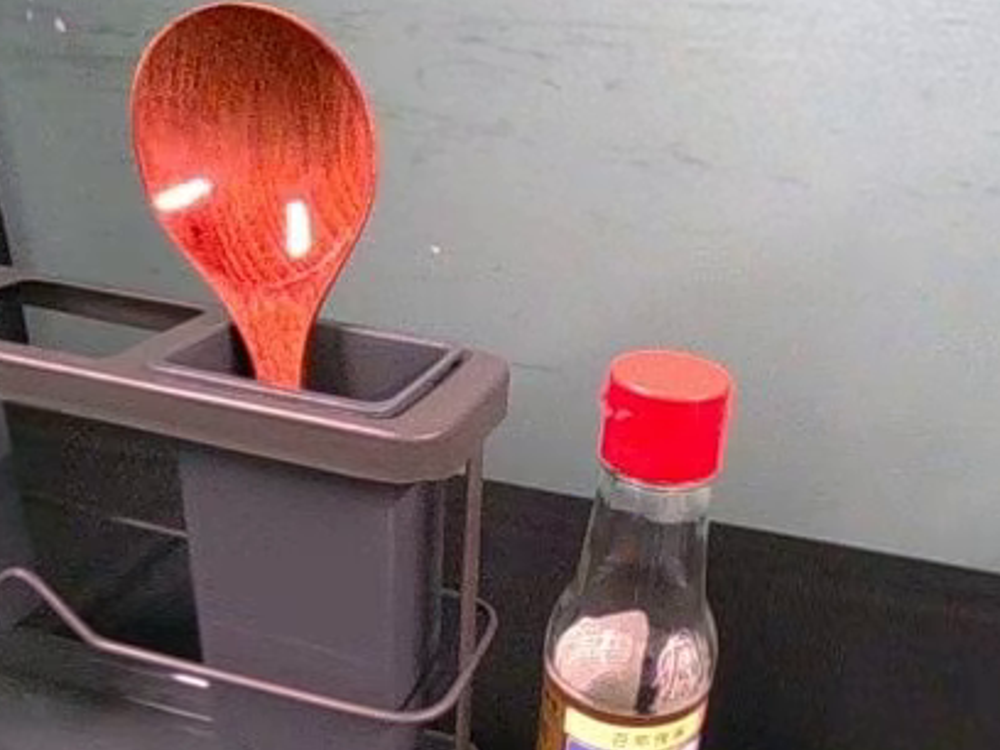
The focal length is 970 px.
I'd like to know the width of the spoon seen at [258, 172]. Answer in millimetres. Around 60 mm across.
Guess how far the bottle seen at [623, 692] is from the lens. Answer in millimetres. 243 mm.
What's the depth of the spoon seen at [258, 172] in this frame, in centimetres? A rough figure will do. Close to 25 cm.
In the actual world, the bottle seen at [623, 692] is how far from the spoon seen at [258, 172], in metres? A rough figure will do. 0.16 m
